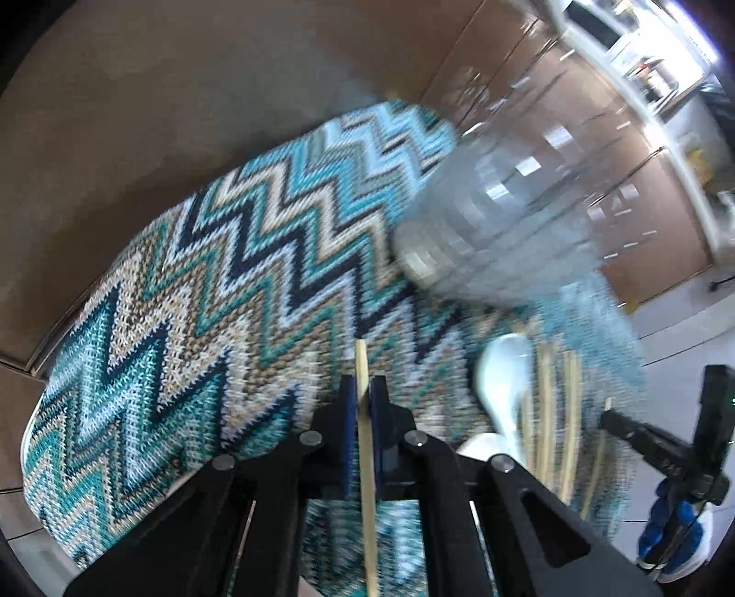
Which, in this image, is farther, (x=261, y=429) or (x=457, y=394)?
(x=457, y=394)

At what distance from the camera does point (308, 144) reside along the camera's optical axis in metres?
0.195

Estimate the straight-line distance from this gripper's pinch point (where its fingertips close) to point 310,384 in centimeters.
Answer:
2.7

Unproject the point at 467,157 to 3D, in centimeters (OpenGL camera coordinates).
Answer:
(5.3, 7.8, -12.2)

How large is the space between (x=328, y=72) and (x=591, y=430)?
41.8 cm

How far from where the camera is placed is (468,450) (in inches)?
5.60

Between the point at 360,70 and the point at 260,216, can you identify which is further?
the point at 360,70

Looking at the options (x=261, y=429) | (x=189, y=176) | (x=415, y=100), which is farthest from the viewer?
(x=415, y=100)

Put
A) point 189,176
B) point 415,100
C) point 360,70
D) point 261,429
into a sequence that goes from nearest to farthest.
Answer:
point 261,429
point 189,176
point 360,70
point 415,100

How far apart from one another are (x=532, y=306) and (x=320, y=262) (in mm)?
183

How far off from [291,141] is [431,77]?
0.871 ft

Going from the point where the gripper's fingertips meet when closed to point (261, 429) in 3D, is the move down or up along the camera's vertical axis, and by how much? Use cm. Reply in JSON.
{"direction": "down", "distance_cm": 2.3}

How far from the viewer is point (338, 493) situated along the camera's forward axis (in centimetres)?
6.8

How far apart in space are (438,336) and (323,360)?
74 millimetres

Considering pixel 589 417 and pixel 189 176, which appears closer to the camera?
pixel 189 176

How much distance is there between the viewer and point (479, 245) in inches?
5.94

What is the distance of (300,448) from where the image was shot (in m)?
0.076

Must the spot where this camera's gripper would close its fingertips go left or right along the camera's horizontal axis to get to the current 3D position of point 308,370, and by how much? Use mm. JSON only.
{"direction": "left", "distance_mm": 27}

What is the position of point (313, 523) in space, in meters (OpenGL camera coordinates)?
(-0.025, -0.107, -0.110)

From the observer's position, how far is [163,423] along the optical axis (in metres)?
0.103

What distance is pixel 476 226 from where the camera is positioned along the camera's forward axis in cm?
14.2

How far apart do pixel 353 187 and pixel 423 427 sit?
0.549 ft

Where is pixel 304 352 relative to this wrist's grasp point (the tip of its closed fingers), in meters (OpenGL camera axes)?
(-0.030, 0.012, -0.011)

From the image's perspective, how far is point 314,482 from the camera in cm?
6.7

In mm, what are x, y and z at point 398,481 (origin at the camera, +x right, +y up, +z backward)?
(10, -49, -69)

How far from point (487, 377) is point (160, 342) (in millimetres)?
190

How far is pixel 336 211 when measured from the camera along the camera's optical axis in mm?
180
